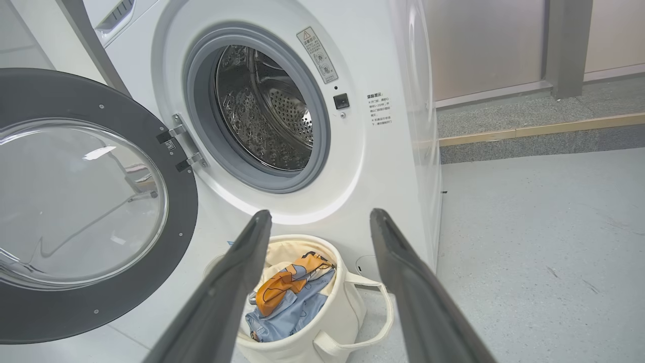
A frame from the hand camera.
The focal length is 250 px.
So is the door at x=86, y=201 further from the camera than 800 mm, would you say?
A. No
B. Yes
A. No
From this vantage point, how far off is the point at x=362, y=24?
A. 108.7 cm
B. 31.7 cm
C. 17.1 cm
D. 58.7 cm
B. 31.7 cm
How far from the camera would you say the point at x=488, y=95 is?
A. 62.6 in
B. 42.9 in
B. 42.9 in
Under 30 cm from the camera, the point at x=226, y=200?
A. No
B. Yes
A. No
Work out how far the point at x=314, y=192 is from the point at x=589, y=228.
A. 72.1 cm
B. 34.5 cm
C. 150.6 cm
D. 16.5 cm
A. 72.1 cm
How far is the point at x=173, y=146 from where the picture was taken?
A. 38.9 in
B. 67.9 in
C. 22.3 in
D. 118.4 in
C. 22.3 in
